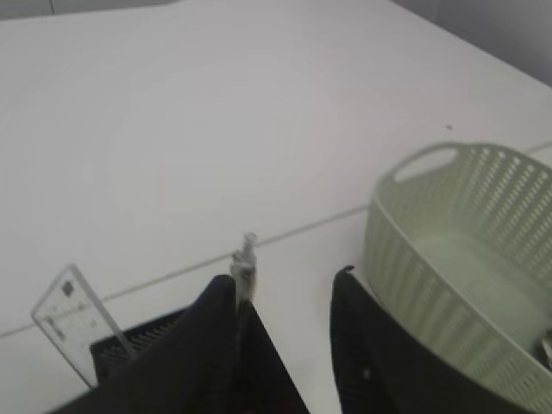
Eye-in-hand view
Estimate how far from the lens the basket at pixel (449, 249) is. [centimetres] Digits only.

37.7

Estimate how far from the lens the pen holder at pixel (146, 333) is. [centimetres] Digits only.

18.6

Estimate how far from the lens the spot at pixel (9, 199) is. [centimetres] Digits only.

38.2

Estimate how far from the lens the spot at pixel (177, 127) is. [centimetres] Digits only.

48.5

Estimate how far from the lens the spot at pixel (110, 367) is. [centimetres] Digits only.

17.7

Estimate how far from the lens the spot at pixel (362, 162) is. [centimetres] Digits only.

46.2

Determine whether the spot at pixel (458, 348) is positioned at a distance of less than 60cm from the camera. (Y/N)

Y.

